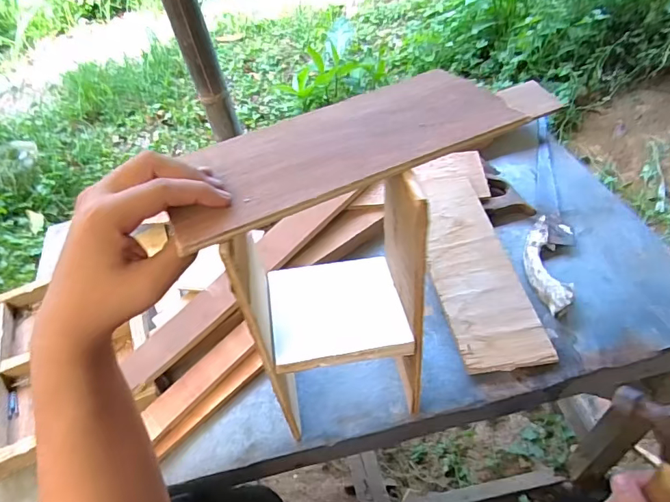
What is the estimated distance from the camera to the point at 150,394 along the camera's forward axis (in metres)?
0.558

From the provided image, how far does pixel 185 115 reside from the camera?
2.022 meters

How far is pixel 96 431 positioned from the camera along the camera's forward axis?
30.8 cm

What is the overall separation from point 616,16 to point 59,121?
220.1 cm

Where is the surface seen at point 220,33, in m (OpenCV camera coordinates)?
(-0.603, -1.134, 2.364)

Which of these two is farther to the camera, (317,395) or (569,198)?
(569,198)

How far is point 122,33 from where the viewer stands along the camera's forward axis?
95.03 inches

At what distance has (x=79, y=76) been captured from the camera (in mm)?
2016

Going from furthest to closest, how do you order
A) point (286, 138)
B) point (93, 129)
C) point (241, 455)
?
1. point (93, 129)
2. point (241, 455)
3. point (286, 138)

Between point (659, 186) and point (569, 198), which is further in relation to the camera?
point (659, 186)

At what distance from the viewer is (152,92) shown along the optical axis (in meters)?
2.047

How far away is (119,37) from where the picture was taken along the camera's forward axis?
7.911ft

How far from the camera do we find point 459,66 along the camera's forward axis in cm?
179.1

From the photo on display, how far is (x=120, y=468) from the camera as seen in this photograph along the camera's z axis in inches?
12.44

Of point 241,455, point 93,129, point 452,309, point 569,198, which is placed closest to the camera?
point 241,455

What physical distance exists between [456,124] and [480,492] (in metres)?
0.865

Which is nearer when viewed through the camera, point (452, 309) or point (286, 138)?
point (286, 138)

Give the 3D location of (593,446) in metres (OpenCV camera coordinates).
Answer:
(0.465, 0.353, 0.862)

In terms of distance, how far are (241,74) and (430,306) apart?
187.3 cm

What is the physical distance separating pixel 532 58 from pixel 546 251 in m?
1.264

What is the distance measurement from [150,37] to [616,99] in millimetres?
2014

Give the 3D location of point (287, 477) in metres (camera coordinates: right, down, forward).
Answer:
(-0.106, 0.494, 0.999)

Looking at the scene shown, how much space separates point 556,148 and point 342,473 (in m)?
0.784
